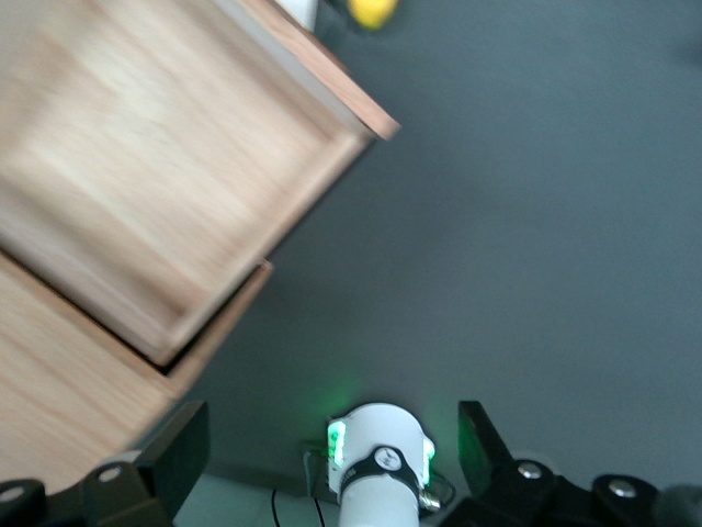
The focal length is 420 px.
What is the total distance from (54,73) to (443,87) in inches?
17.04

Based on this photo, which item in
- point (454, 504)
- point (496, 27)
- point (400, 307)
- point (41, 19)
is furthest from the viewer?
point (454, 504)

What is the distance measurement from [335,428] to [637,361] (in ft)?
1.698

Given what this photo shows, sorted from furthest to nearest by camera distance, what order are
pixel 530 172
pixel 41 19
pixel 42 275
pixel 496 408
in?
1. pixel 496 408
2. pixel 530 172
3. pixel 41 19
4. pixel 42 275

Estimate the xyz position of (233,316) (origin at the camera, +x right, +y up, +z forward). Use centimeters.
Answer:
(-14.3, -6.1, 49.0)

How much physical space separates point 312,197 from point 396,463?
0.475m

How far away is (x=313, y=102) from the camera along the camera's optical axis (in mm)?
371

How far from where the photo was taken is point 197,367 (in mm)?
389

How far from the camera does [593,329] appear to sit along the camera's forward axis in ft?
2.197

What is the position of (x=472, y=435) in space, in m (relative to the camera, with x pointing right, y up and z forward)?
(0.033, -0.048, 0.119)

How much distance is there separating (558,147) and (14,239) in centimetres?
62.0

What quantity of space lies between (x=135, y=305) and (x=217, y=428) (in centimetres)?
48.4

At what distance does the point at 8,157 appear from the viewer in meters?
0.408

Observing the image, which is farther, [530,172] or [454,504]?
[454,504]

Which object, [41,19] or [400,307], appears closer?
[41,19]

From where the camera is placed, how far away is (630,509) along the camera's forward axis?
0.082m

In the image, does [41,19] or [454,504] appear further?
[454,504]

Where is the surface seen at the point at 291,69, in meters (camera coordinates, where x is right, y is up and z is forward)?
(-0.051, 0.152, 0.329)

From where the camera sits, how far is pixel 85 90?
0.386 meters

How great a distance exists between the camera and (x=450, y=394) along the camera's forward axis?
730 millimetres

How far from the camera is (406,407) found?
0.744 metres

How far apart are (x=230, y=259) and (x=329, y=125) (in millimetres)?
167

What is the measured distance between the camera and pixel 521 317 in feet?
2.198
